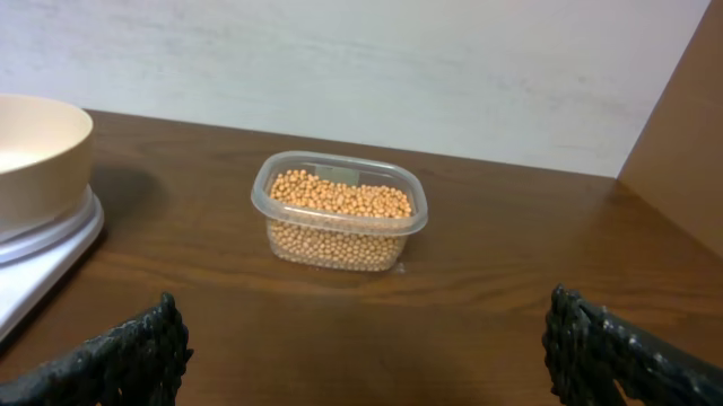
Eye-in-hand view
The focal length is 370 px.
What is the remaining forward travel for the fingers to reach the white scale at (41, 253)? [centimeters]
approximately 16.4cm
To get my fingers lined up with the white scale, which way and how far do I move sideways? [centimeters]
left 24.5cm
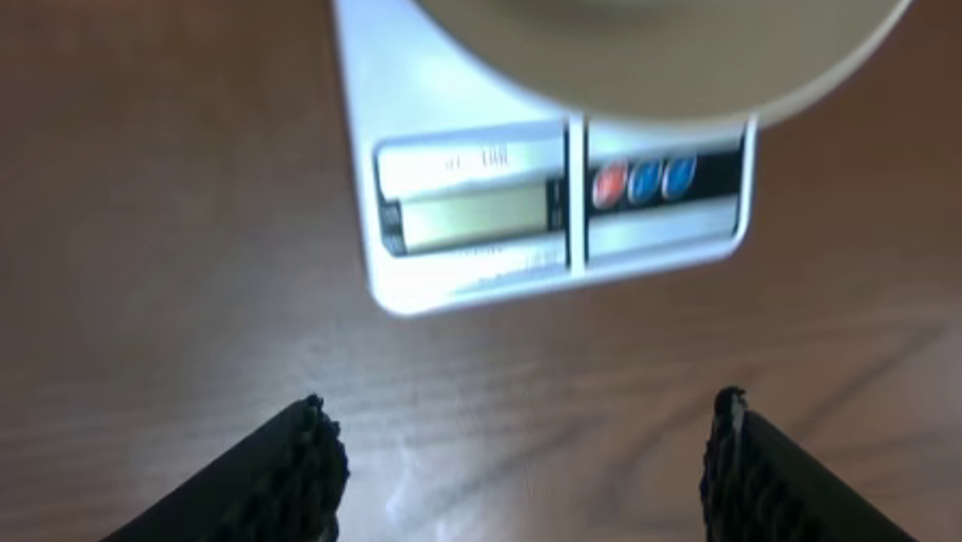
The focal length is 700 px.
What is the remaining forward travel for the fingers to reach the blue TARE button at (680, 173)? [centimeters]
approximately 17.0cm
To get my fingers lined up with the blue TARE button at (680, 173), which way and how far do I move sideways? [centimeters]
right 5.7cm
